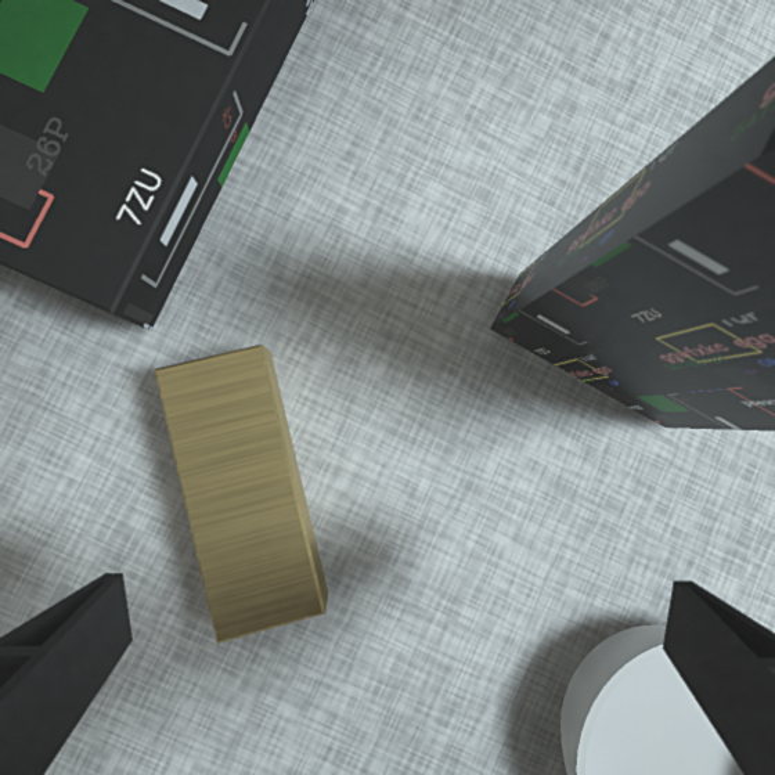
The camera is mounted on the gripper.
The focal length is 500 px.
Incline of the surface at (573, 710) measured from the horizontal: 80 deg
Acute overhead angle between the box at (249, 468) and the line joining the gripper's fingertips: 76 deg
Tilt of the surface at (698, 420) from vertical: 0 deg
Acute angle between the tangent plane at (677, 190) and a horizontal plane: 90 deg
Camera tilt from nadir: 6 deg
